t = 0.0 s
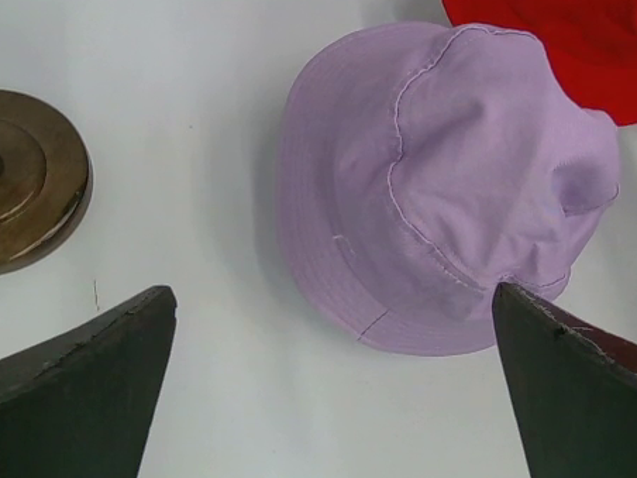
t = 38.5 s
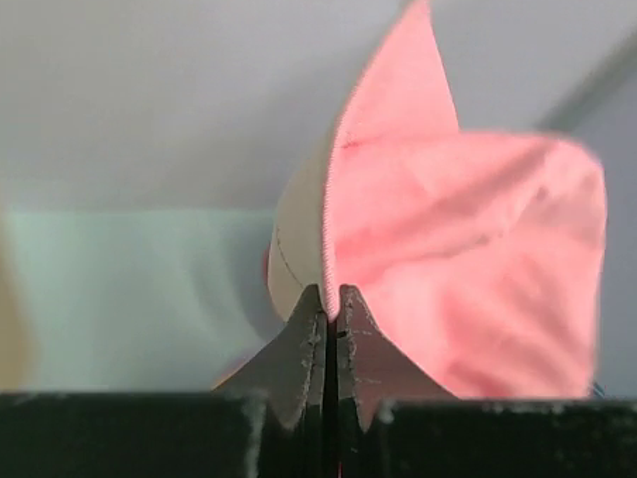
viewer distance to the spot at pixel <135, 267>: 69.2 centimeters
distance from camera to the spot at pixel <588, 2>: 73.2 centimeters
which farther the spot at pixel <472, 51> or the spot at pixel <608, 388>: The spot at pixel <608, 388>
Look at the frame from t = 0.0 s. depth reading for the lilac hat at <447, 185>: 26.3 centimeters
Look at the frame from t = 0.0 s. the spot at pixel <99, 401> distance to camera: 10.5 centimeters
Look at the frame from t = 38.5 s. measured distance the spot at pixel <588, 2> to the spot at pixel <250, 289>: 60.9 centimeters
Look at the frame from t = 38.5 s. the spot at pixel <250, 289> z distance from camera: 75.7 centimeters
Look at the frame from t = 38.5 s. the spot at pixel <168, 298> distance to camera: 68.8 centimeters
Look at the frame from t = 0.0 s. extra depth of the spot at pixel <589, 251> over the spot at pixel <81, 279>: 8.8 centimeters
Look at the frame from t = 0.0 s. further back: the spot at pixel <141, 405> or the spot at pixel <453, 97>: The spot at pixel <453, 97>
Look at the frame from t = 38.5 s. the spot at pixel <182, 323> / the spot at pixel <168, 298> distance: 3.7 centimeters
